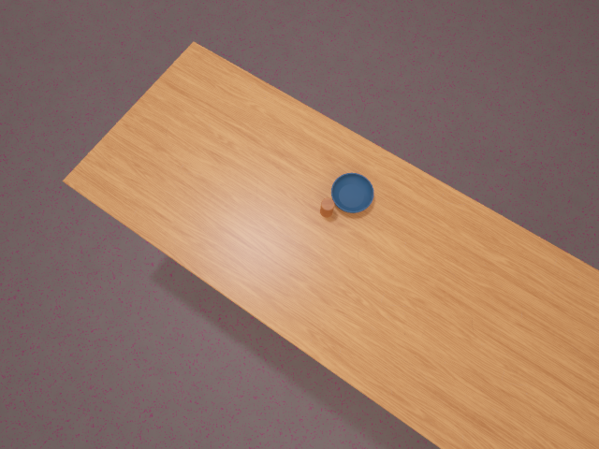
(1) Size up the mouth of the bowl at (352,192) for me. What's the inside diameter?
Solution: about 92 millimeters
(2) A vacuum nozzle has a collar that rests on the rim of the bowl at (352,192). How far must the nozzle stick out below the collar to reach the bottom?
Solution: about 22 millimeters
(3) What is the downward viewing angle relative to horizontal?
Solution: about 72 degrees
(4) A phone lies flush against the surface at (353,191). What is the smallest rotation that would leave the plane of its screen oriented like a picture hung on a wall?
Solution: about 90 degrees
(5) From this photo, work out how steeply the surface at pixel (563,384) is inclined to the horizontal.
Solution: about 0 degrees
